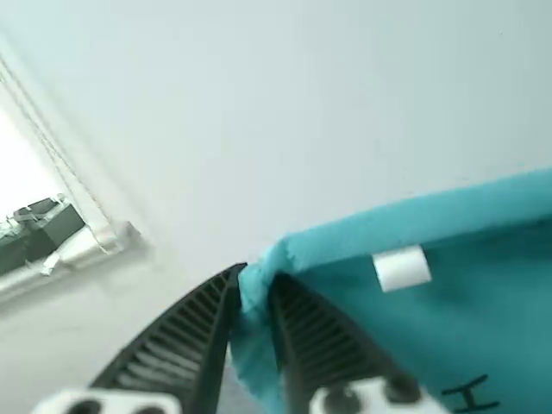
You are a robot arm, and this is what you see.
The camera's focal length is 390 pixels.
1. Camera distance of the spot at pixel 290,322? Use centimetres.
about 10.5 cm
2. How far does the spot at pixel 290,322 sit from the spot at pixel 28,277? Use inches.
about 30.1 in
